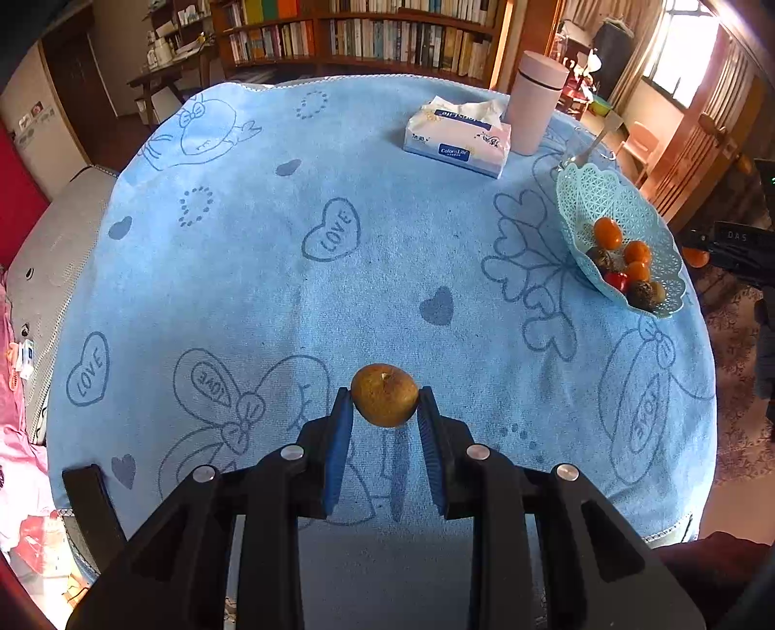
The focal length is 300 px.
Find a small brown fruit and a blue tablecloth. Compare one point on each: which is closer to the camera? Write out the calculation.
Small brown fruit: pixel (384, 395), depth ≈ 11.3 cm
Blue tablecloth: pixel (339, 290), depth ≈ 26.1 cm
Compare the depths: 11.3 < 26.1
Closer to the camera: small brown fruit
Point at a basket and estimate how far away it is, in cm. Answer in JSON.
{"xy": [580, 194], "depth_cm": 30.1}
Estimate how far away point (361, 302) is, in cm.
25.7
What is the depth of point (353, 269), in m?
0.270
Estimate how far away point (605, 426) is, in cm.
21.2
